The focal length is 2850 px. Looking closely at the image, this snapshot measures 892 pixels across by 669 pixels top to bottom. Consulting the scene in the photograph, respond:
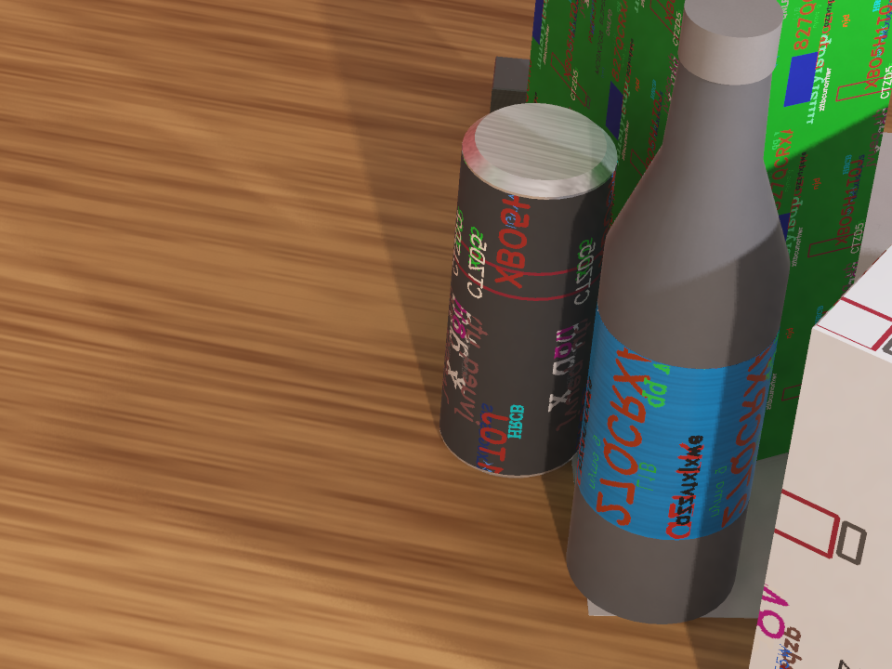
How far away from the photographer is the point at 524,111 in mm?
980

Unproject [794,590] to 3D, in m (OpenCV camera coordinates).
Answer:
(0.106, 0.078, 0.869)

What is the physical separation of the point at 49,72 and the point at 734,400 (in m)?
0.416

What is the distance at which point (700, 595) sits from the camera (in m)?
0.977

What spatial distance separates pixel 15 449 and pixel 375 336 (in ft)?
0.488

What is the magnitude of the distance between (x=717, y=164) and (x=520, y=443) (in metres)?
0.179

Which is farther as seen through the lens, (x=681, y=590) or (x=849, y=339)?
(x=681, y=590)

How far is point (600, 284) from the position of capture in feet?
3.030

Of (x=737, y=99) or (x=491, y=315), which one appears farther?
(x=491, y=315)

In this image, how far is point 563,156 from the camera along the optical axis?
0.960 meters

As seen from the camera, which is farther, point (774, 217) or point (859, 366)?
point (774, 217)

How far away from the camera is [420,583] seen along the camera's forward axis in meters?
0.990

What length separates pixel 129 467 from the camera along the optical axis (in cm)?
102.6

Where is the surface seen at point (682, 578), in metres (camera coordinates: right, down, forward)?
(0.080, 0.083, 0.968)

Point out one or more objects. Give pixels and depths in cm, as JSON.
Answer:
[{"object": "bottle", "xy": [685, 337], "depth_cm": 90.0}]

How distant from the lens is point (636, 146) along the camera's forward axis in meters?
1.021

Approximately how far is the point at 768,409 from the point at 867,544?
0.640 ft

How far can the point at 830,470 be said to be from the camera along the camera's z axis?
2.739 feet
